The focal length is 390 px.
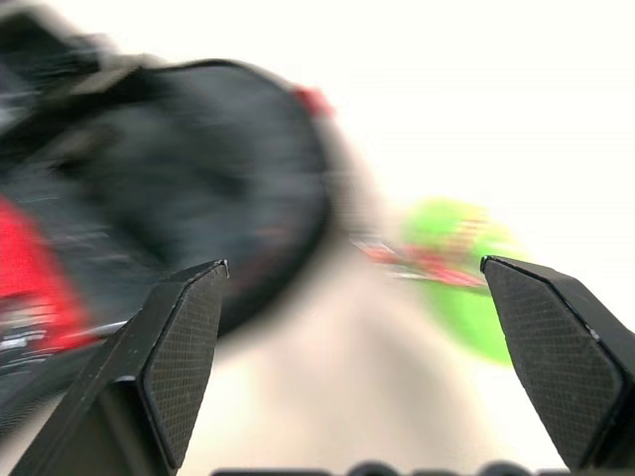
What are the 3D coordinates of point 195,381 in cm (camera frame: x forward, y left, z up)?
(8.1, 2.4, -3.0)

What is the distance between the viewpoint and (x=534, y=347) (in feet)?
0.27

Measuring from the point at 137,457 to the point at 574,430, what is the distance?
0.07 m

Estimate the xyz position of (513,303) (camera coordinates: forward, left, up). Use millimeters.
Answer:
(90, -47, -15)

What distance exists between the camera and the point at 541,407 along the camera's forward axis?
7.8cm

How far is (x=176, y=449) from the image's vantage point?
6.9cm

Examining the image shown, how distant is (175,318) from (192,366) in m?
0.01

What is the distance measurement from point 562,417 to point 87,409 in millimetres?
81

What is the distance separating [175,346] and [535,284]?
72mm

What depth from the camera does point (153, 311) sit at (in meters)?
0.07

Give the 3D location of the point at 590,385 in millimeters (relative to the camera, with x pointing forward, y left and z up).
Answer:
(64, -46, -25)

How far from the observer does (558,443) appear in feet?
0.24

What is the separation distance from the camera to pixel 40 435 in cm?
5.4

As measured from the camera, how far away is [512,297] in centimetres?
9.0

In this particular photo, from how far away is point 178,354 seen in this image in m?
0.07

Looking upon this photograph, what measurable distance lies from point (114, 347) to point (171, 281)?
0.83 inches

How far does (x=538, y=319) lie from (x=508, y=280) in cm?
1.5

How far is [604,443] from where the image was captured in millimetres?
63
